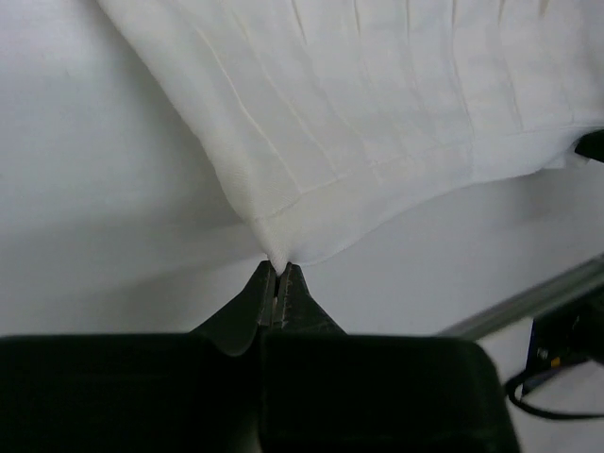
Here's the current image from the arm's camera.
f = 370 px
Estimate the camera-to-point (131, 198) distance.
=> roughly 20.4 cm
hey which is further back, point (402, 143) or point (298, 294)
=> point (402, 143)
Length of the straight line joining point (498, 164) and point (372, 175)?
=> roughly 12.0 cm
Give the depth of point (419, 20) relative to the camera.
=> roughly 24.4 cm
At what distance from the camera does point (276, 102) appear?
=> roughly 21.6 cm
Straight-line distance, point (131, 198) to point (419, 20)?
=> roughly 21.6 cm
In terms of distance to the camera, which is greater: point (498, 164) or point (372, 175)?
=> point (498, 164)
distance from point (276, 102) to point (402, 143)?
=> roughly 10.0 cm
